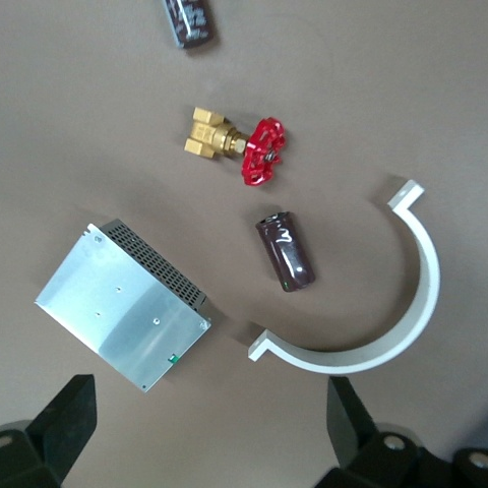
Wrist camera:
A scanner reads this picture one horizontal line at a time, beginning with the top line. Which of the red-handled brass valve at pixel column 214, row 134 or the dark electrolytic capacitor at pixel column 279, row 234 does it reach first?
a: the red-handled brass valve
b: the dark electrolytic capacitor
Answer: a
Suppose the image is a map with north at the bottom. Is the red-handled brass valve north of the dark electrolytic capacitor?
a: yes
b: no
Answer: b
